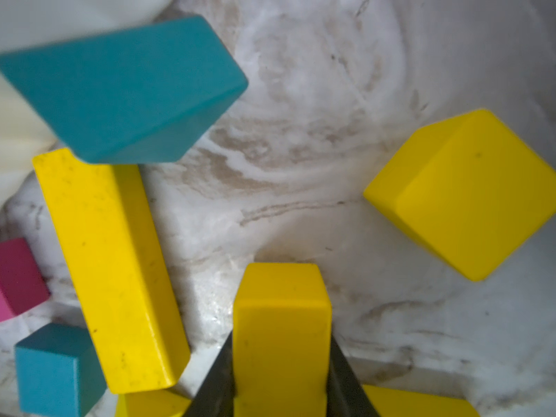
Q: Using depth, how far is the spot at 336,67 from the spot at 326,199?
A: 1.7 inches
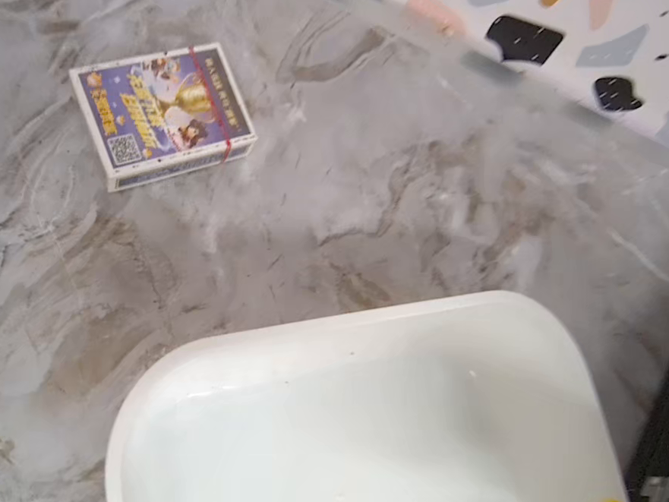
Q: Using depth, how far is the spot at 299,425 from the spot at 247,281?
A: 3.1 inches
